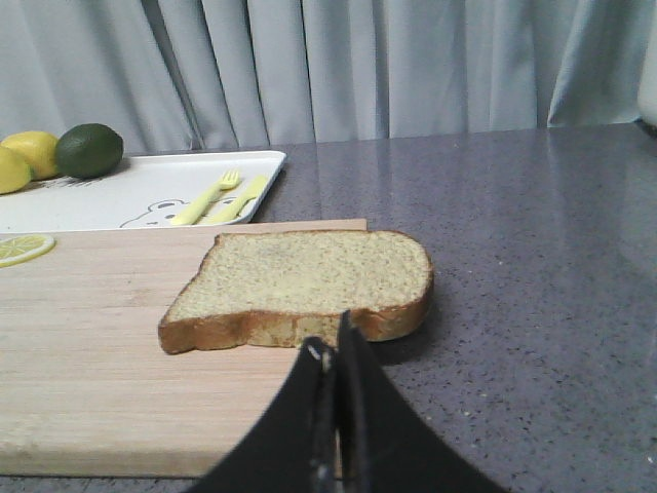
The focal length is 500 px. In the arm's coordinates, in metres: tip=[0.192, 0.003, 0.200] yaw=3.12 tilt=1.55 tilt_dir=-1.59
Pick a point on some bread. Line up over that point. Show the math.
Bread: at (265, 288)
Where the gripper would land: below the picture
Gap right in the picture ≈ -0.043 m
Gap up in the picture ≈ 0.152 m
Picture right, in the arm's axes = (cos(yaw), sin(yaw)) = (cos(3.12), sin(3.12)) = (-1.000, 0.022)
Picture up, in the arm's axes = (-sin(yaw), cos(yaw)) = (-0.022, -1.000)
Move = gap right · picture right + gap up · picture up = -0.043 · (-1.000, 0.022) + 0.152 · (-0.022, -1.000) = (0.040, -0.153) m
Target = tip + move = (0.192, 0.003) + (0.040, -0.153) = (0.232, -0.150) m
Distance to move = √(0.040² + (-0.153)²) = 0.158 m
Lined up before moving (within 0.02 m)? 0.158 ≥ 0.02, so no
